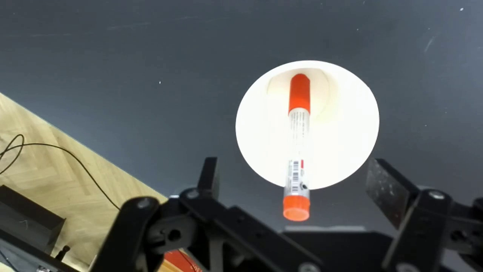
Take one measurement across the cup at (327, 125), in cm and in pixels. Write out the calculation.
Real size ≈ 8.9 cm
Edges: (236, 117), (378, 130)
Size in pixels = √((378 − 236)² + (130 − 117)²) = 143 px
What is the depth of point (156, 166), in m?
0.339
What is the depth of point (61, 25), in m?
0.288
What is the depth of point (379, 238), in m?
0.093
